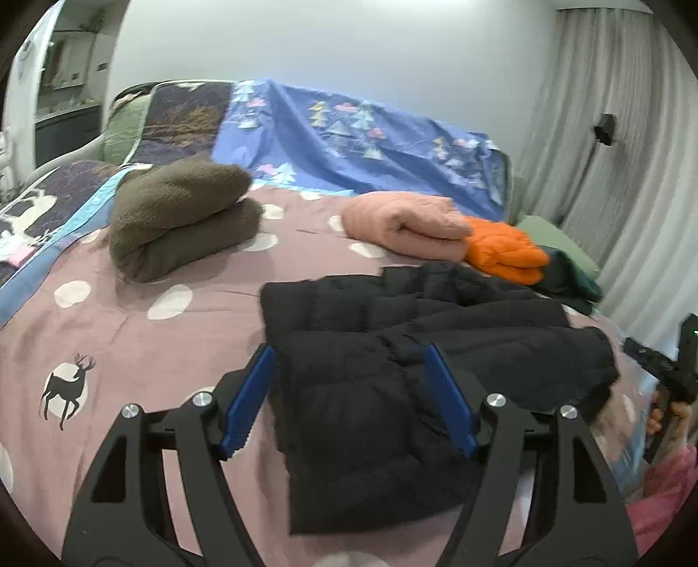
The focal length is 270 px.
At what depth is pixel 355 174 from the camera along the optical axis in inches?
42.82

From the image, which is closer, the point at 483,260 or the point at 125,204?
the point at 125,204

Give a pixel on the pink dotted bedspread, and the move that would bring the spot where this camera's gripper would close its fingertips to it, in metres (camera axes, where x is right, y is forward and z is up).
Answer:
[131, 332], offset (-0.250, 0.096, -0.029)

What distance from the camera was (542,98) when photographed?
3.826 ft

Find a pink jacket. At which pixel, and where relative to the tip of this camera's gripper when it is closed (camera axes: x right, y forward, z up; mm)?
(405, 223), offset (105, 349, 133)

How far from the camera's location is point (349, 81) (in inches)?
42.61

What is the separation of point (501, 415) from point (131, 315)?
1.194ft

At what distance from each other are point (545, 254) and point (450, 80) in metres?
1.224

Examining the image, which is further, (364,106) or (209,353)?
(364,106)

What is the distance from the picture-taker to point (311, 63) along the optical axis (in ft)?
3.300

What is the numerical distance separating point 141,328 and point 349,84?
1.352 meters

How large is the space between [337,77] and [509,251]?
1.153 m

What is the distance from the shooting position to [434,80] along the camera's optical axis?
1133 millimetres

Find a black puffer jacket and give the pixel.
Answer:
(418,348)

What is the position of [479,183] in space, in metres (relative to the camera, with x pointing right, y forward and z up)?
(0.685, 1.228, 0.488)

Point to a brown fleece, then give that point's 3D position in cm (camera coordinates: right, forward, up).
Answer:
[179,217], at (-24.0, 31.7, 8.3)

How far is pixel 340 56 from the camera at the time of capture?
3.307ft

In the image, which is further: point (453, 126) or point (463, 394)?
point (453, 126)

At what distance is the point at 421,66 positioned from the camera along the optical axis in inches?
42.66

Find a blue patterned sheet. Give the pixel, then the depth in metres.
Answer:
(349, 130), 1.066 metres

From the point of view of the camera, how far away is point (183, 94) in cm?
85.1

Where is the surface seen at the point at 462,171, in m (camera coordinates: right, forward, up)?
(0.575, 1.203, 0.533)
